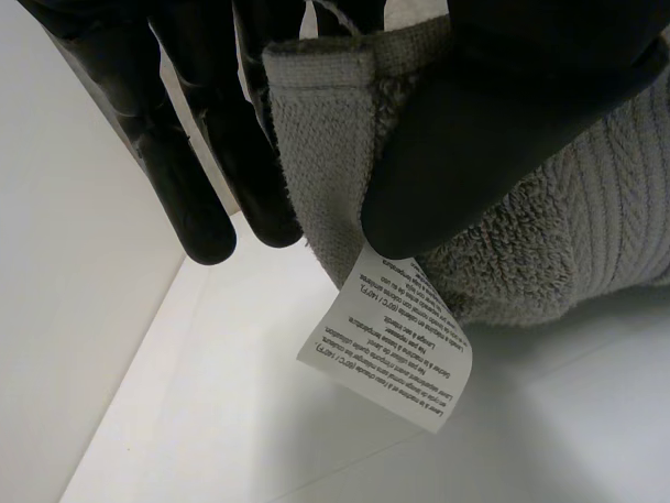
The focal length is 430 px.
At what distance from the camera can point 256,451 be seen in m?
0.207

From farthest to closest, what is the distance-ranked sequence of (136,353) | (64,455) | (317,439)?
(136,353) → (64,455) → (317,439)

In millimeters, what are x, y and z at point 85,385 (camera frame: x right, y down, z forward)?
(-197, 106, 336)

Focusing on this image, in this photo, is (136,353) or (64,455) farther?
(136,353)

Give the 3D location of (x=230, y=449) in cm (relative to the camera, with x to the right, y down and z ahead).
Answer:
(-5.3, 10.1, 21.9)

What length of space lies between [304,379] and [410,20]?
0.555 meters

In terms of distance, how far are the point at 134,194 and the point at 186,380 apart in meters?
0.349

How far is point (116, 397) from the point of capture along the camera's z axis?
34.8 centimetres

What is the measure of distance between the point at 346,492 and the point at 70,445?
23.7 cm

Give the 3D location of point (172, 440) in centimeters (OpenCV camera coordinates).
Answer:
(-9.6, 11.2, 25.2)

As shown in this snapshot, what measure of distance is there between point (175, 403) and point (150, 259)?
0.277 m

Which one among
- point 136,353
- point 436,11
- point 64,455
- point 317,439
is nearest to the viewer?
point 317,439

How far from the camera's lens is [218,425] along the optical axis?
0.792 ft

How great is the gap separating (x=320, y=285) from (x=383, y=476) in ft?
0.586

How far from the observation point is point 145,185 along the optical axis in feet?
2.006

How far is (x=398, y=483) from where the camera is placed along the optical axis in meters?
0.154

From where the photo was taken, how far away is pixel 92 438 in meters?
0.313

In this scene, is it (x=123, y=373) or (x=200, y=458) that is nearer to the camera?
(x=200, y=458)

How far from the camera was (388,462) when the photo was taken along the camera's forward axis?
16.4 cm

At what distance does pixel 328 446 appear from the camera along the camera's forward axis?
187 millimetres

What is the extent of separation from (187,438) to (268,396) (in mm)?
55

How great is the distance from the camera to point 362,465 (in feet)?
0.556

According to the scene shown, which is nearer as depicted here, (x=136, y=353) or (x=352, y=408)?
(x=352, y=408)
